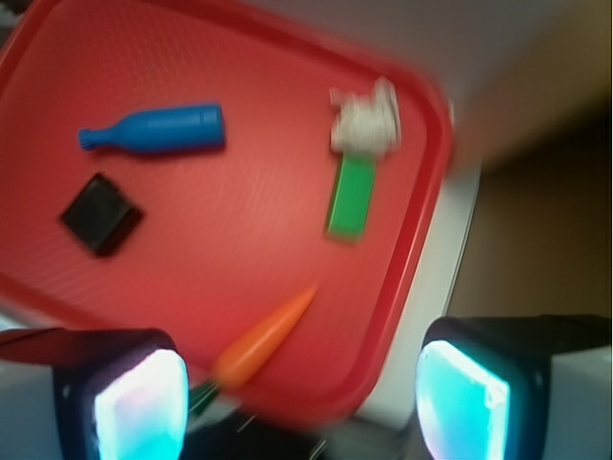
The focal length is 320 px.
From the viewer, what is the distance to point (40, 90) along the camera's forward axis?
0.864 ft

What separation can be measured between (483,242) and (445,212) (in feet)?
0.137

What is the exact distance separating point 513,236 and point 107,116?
347 mm

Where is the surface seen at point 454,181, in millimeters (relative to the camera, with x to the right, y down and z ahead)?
(151, -49, 287)

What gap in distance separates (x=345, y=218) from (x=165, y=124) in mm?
162

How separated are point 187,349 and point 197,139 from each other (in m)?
0.170

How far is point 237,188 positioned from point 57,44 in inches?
8.66

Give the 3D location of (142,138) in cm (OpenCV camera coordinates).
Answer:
(-11.6, -7.5, 24.2)

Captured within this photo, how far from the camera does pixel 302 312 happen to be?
10.09 inches

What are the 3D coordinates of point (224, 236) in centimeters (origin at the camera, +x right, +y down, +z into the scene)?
(-5.6, 0.1, 26.5)

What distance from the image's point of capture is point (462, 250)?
0.282 m

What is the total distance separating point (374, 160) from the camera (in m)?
0.275

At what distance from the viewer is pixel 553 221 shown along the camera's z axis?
200mm

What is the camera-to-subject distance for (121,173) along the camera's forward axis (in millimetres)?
262

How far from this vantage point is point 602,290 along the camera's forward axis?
0.493 ft

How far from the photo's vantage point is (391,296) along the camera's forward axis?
264mm

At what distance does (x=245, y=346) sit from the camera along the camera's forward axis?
0.788 feet

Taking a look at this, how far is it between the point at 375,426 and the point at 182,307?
0.192 meters
